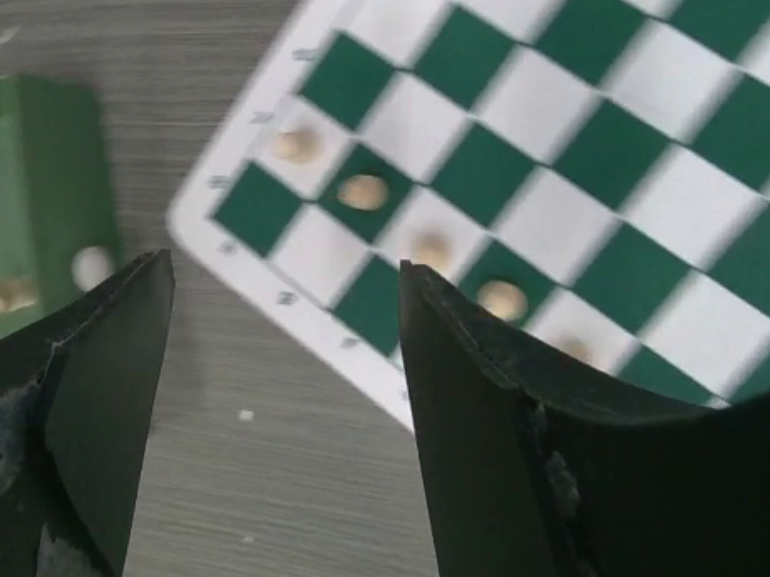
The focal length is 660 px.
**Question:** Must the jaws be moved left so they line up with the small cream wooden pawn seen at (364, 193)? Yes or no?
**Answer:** No

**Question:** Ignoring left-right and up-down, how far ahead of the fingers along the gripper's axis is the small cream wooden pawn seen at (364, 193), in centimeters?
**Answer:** Approx. 10.6 cm

